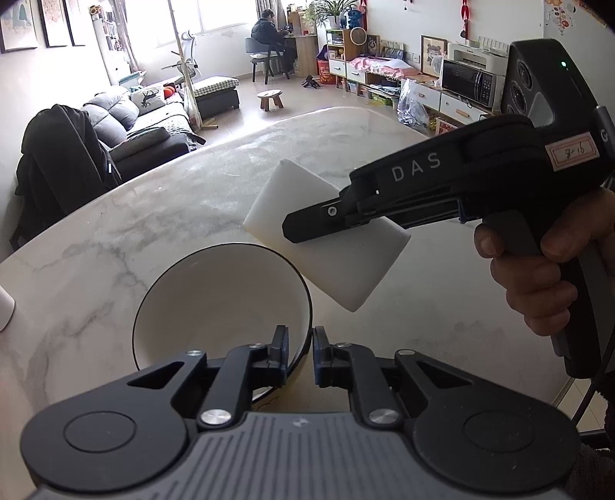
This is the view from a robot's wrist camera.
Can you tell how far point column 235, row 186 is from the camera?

Approximately 37.0cm.

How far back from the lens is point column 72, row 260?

32.0cm from the camera.

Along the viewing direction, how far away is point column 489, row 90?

It's 128.9cm away.

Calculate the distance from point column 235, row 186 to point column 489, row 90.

It's about 191.3cm.

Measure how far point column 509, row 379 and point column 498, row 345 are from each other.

I'd say 3.2cm.

